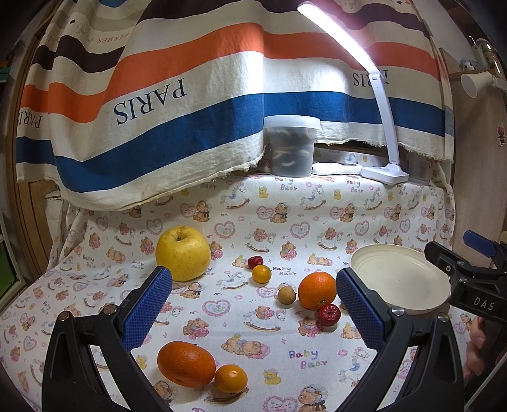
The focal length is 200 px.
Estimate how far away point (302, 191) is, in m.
0.317
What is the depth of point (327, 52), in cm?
27.6
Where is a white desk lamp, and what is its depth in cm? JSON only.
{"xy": [384, 172], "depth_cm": 31.7}
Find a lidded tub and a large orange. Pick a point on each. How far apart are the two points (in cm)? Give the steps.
Lidded tub: at (292, 146), depth: about 31.3 cm
Large orange: at (187, 364), depth: about 10.9 cm
Offset across the image: about 25.5 cm
Depth offset = 31.3 - 10.9 = 20.4 cm
Straight-line distance = sqrt(offset across the image^2 + depth offset^2) = sqrt(25.5^2 + 20.4^2) = 32.7 cm
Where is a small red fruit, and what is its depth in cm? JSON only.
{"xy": [329, 314], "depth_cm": 18.7}
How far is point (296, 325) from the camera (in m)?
0.197
